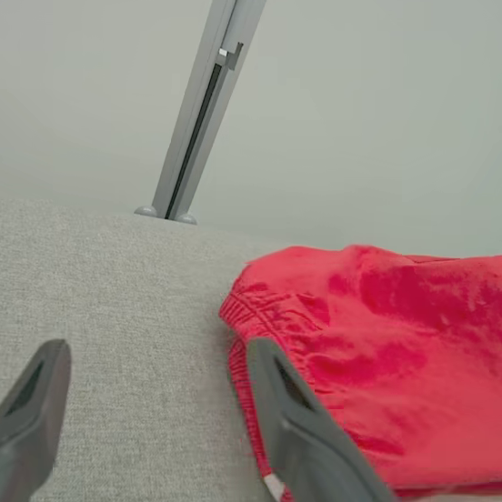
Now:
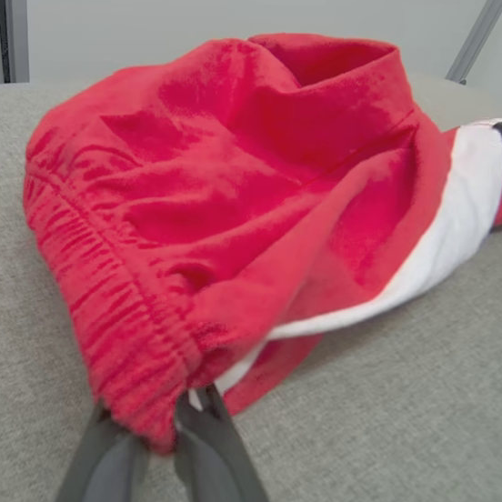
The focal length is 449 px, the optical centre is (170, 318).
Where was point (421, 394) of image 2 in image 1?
out of view
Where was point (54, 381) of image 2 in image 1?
[220, 442]
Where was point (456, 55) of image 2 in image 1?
out of view
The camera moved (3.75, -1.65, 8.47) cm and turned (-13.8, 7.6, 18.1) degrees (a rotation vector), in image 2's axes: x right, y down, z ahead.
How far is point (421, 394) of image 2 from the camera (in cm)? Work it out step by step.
Match in image 1: out of view, so can't triangulate
Depth ~ 15.0 cm
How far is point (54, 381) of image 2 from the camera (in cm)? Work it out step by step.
Match in image 1: (220, 442)
Lens distortion: small
Corrected for the turn = (220, 442) rotated by (13.8, -7.6, -18.1) degrees = (178, 320)
Disparity in x = 178 - 54 = 124 px
Pixels from centre = 178 - 170 = 8 px
Depth = (focal length * move right - pixels from centre * move ahead) / disparity = (449 * 3.75 - 8 * 8.47) / 124 = (1683.75 - 67.76) / 124 = 1615.99 / 124 = 13.0 cm
